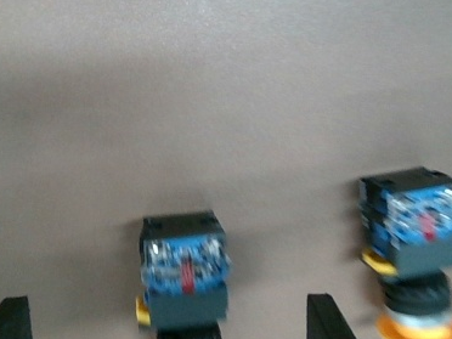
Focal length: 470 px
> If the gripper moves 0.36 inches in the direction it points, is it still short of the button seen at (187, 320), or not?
Yep.
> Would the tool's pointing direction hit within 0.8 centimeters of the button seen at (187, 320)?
Nope.
